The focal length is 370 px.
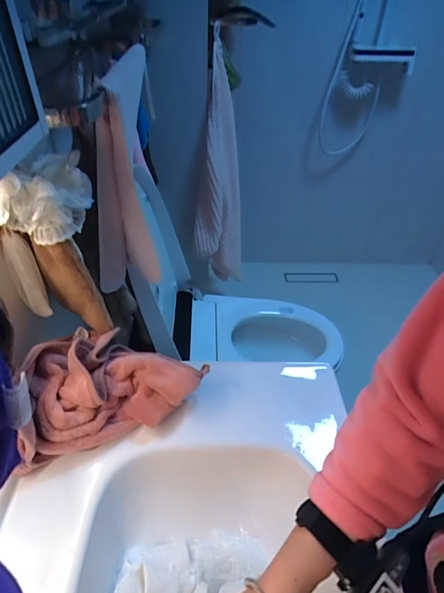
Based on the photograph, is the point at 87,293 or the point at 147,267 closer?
the point at 87,293

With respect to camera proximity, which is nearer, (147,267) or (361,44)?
(147,267)

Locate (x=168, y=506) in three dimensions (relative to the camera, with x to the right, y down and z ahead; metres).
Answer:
(-0.076, 0.297, 0.529)

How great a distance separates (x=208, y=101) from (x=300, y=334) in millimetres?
813

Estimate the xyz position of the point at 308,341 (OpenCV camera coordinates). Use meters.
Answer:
(0.310, 0.160, 1.334)

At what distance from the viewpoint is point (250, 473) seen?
534 mm

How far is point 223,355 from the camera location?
1.31 m

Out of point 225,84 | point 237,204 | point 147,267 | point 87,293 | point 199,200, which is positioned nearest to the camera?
point 87,293

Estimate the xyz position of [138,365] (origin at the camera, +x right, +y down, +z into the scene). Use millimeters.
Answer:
(-119, 98, 531)

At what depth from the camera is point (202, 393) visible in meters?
0.59

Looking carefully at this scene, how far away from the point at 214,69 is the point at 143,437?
100.8 cm

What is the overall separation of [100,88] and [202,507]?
1.848ft

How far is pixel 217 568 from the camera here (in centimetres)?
50.3

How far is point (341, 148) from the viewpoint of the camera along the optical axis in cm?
221.5

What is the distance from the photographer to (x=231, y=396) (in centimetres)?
59.9

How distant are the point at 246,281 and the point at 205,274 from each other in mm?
535

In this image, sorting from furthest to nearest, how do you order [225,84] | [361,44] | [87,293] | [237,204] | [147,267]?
1. [361,44]
2. [237,204]
3. [225,84]
4. [147,267]
5. [87,293]

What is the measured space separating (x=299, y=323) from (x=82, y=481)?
3.172ft

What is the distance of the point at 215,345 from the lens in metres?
1.30

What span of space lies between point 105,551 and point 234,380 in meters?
0.29

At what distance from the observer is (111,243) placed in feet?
2.29

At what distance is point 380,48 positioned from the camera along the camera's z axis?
188.0 cm

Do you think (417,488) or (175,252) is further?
(175,252)
